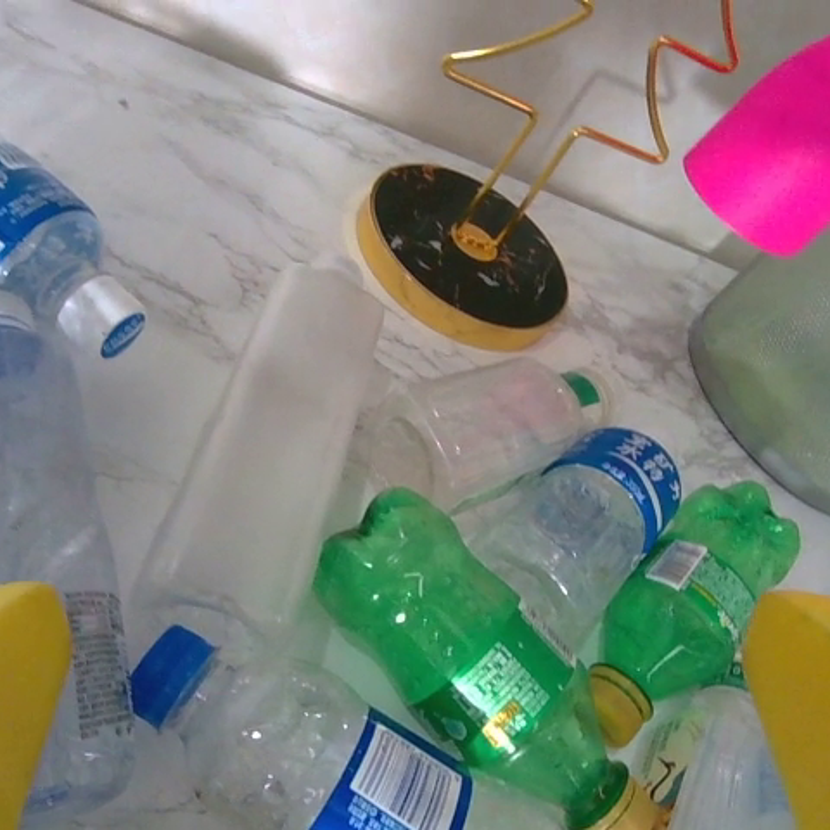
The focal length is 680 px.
Input: If the green bottle at pixel x=453, y=642 and the blue-labelled bottle at pixel x=592, y=521 were accidentally swapped, on which side of the green bottle at pixel x=453, y=642 would the blue-labelled bottle at pixel x=592, y=521 then be, right or left? Return JSON.
Output: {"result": "left"}
Input: Going to the blue-labelled bottle at pixel x=592, y=521 after the green bottle at pixel x=453, y=642, would the gripper head left or right? Return JSON.
Output: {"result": "right"}
